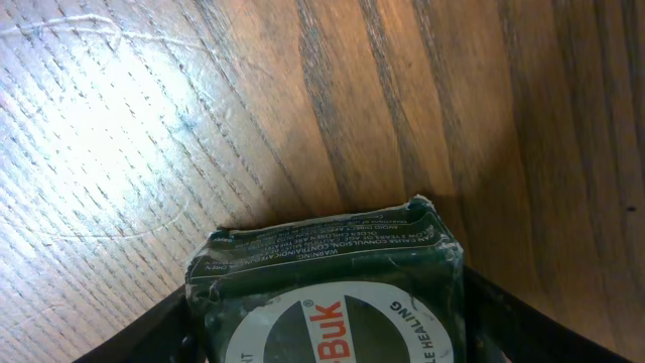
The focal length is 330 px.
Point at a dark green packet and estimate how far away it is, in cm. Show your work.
Location: (335, 288)
Opposite edges: (186, 287), (461, 278)
Size in pixels = sqrt((461 - 186)^2 + (287 - 278)^2) = 275 px
Actual size: about 6.2 cm
Depth = focal length * actual size / size in pixels = 330 * 6.2 / 275 = 7.4 cm
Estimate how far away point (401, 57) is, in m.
0.078
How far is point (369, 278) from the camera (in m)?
0.070
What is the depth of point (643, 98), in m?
0.082
